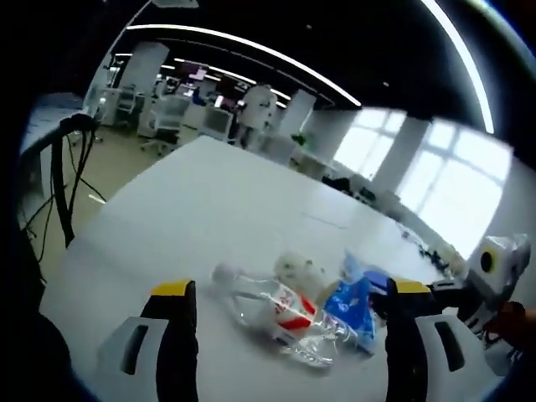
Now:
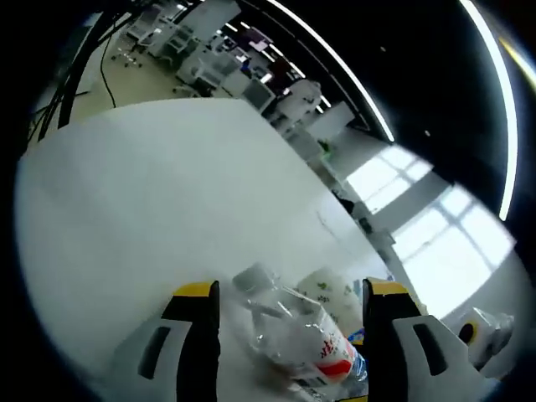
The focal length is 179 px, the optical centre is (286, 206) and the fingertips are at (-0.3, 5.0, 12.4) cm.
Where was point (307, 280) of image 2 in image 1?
[277, 265]
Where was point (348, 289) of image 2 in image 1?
[310, 263]
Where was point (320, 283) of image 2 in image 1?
[284, 265]
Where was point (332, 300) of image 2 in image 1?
[296, 275]
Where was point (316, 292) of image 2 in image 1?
[284, 272]
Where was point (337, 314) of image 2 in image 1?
[302, 285]
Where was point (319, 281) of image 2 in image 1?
[283, 264]
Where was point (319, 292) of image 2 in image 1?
[286, 272]
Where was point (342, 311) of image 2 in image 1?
[307, 281]
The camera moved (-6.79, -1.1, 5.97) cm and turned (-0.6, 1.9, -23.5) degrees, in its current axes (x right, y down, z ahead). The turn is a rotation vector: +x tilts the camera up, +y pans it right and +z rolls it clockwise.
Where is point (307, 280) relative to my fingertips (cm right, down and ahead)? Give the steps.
Same point in image 1: (277, 265)
Lens distortion: too large to triangulate
Depth ≈ 17.1 cm
Right of the camera ≈ 2.2 cm
Down from the camera ≈ 7.6 cm
Offset = (right, down, depth) - fingertips = (2.2, 7.6, 17.1) - (-0.3, 5.0, 12.4) = (2.5, 2.6, 4.7) cm
Is that point where the fingertips would close? no
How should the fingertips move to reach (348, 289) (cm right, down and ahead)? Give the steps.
Same point in image 1: (310, 263)
Lens distortion: too large to triangulate
Depth ≈ 16.7 cm
Right of the camera ≈ 6.7 cm
Down from the camera ≈ 8.8 cm
Offset = (right, down, depth) - fingertips = (6.7, 8.8, 16.7) - (-0.3, 5.0, 12.4) = (7.0, 3.8, 4.3) cm
Is that point where the fingertips would close? no
